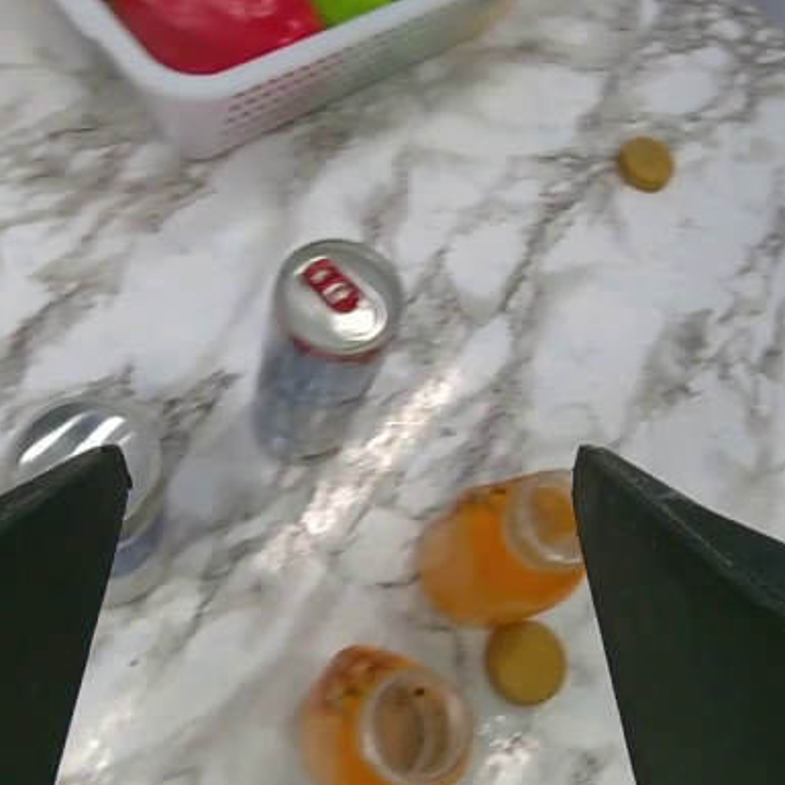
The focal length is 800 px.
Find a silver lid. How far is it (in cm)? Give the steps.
Pixel: (337, 290)
Edges: (276, 296), (402, 296)
Size in the image = 402 - 276 = 126 px
True size ~ 5.0 cm
Distance = focal length * true size / size in the image = 800 * 5.0 / 126 = 31.7 cm
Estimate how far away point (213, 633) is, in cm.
37.4
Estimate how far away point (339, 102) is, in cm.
52.9
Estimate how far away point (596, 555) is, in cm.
13.6
